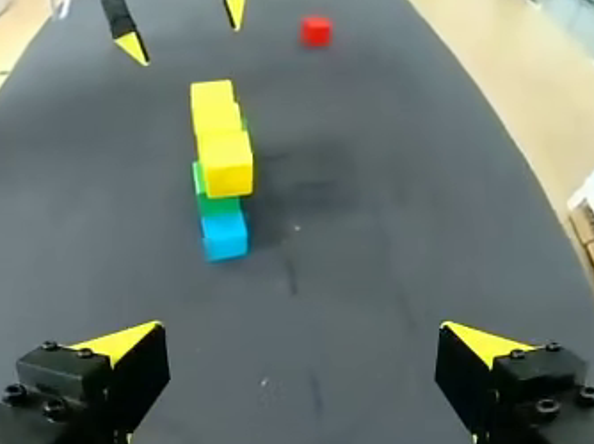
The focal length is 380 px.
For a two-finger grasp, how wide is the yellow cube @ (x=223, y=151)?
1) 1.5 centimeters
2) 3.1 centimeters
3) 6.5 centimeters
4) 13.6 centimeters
2) 3.1 centimeters

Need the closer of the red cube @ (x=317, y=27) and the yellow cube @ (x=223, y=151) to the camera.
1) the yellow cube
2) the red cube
1) the yellow cube

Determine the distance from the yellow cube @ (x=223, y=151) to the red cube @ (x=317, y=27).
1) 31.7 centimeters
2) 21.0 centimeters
1) 31.7 centimeters

